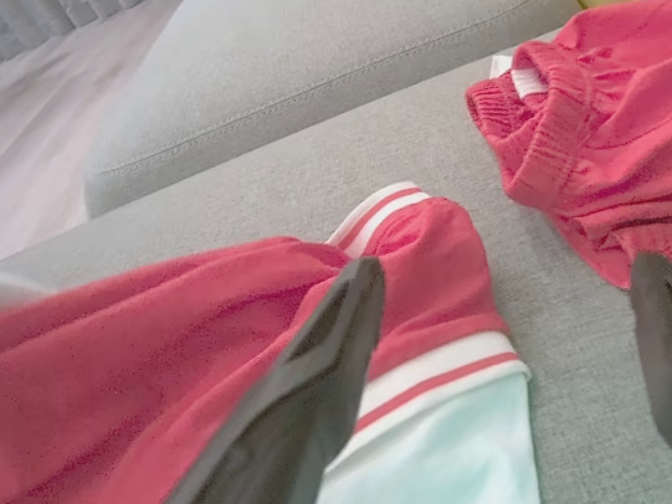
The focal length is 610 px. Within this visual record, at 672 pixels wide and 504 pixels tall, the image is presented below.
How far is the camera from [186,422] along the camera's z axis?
224 mm

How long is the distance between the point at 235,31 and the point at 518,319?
63.9 centimetres

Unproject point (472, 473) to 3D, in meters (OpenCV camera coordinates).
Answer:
(0.039, 0.065, 0.177)

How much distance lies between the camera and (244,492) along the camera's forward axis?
0.239ft

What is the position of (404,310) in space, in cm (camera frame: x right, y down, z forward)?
(2.2, 2.0, 20.4)

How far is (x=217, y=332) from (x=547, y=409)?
12.2 cm

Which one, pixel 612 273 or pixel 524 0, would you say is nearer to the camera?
pixel 612 273

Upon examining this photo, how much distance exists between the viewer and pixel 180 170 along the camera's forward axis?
2.169ft

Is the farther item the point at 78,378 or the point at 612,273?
the point at 78,378

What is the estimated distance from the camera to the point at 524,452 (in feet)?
0.57

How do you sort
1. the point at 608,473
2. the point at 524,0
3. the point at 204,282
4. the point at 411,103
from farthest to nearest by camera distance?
the point at 524,0 > the point at 411,103 > the point at 204,282 > the point at 608,473

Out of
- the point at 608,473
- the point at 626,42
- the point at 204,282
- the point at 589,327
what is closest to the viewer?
the point at 608,473

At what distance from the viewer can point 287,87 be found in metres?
0.63

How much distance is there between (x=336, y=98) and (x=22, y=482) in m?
0.46

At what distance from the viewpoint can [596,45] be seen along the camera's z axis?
26.9cm

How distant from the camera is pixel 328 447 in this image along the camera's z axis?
0.281 feet

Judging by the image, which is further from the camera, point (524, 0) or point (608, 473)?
point (524, 0)

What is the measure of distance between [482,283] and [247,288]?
83mm

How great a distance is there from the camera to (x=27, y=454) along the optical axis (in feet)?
0.78

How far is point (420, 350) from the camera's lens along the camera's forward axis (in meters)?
0.20

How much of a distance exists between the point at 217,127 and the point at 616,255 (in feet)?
1.67

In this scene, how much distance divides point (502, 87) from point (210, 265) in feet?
0.48

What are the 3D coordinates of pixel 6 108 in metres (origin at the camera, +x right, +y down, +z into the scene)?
(-1.322, -0.598, 2.893)
